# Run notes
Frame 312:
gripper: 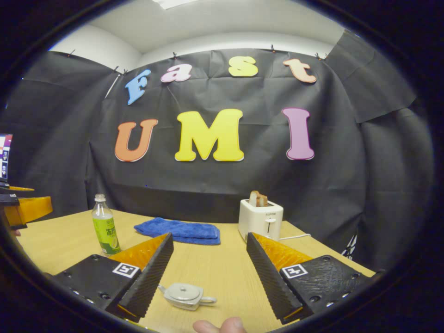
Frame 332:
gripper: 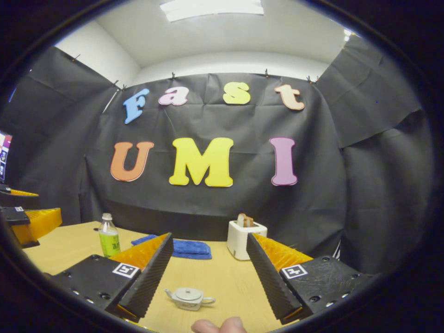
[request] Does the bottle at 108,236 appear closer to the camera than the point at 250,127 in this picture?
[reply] Yes.
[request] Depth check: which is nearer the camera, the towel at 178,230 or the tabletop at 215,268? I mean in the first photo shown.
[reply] The tabletop.
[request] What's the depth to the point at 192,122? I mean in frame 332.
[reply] 86.8 centimeters.
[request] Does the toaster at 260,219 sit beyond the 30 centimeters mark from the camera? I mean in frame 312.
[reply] Yes.
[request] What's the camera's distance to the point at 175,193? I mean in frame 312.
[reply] 69.2 centimeters.
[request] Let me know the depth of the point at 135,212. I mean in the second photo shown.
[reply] 68.3 centimeters.
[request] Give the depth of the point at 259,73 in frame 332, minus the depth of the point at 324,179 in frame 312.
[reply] 51.4 centimeters.
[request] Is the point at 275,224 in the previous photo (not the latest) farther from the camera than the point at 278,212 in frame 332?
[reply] No.
